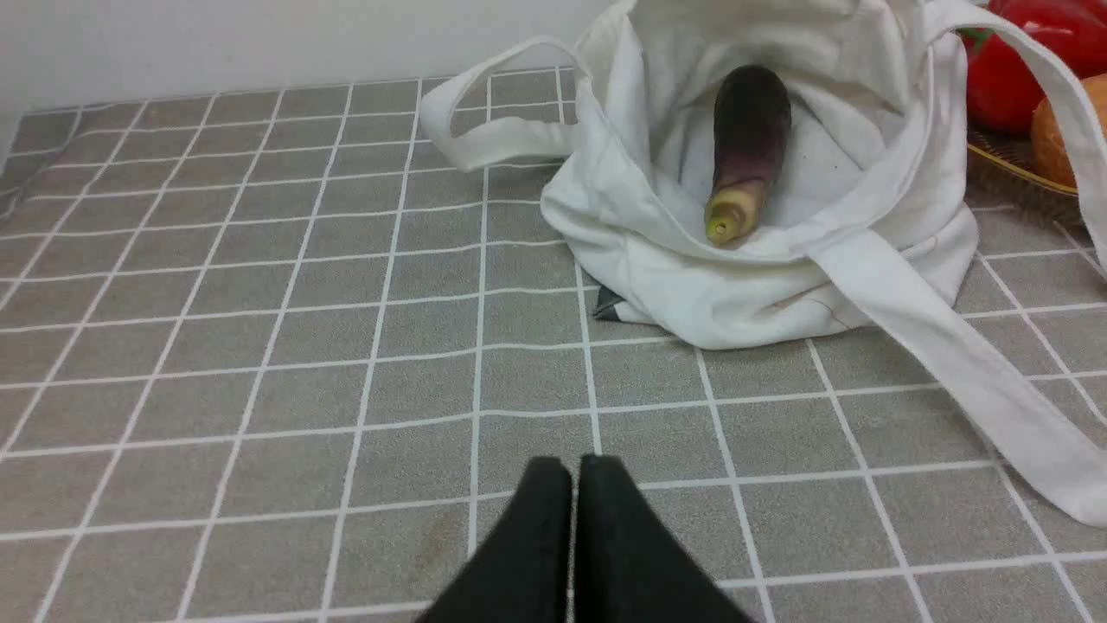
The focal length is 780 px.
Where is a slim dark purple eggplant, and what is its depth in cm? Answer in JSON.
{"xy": [748, 147], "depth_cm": 37.9}
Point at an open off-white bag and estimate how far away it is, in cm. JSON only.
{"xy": [760, 295], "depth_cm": 31.1}
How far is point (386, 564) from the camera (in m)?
0.260
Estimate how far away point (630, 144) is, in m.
0.355
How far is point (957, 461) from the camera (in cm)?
28.2
